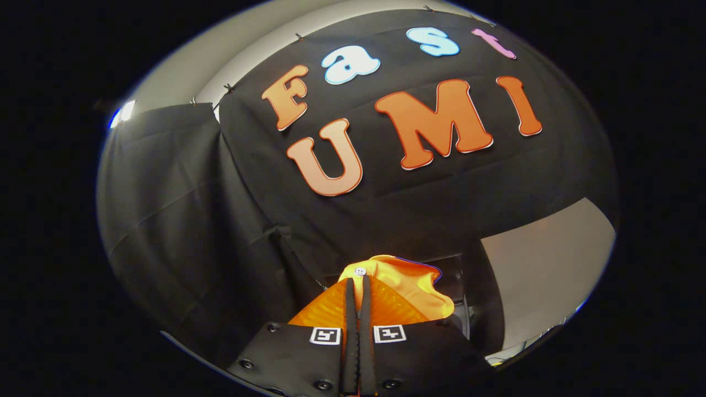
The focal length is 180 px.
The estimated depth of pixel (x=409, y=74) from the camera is 19.2 inches.
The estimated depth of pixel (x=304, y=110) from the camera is 26.7 inches.
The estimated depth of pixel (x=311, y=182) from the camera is 31.9 inches.
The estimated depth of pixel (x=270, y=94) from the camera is 27.5 inches.
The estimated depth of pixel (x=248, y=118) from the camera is 31.1 inches.
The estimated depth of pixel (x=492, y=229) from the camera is 25.2 inches.
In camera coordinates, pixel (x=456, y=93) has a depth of 18.2 inches.
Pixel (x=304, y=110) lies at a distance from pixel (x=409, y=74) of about 19.0 inches.
